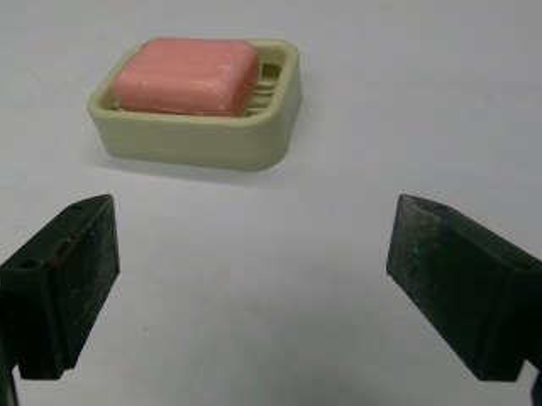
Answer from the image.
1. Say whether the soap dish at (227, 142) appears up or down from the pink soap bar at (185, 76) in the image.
down
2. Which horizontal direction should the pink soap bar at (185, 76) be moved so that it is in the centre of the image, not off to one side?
right
